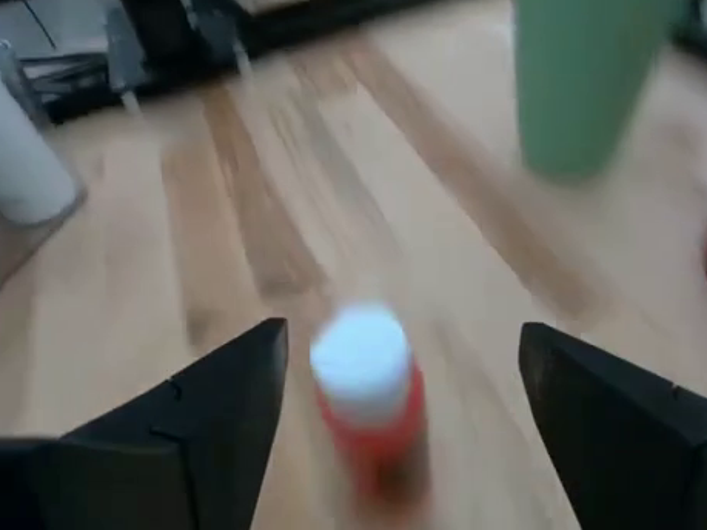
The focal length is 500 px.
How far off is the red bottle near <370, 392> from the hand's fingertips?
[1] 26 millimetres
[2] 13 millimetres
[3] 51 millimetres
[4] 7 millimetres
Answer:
1
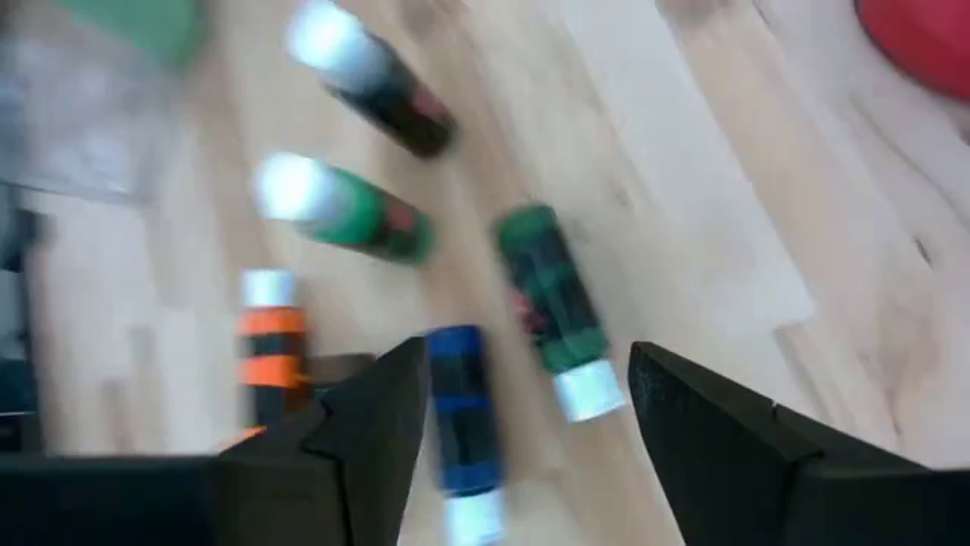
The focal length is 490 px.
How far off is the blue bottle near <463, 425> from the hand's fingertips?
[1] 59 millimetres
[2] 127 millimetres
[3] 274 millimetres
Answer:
2
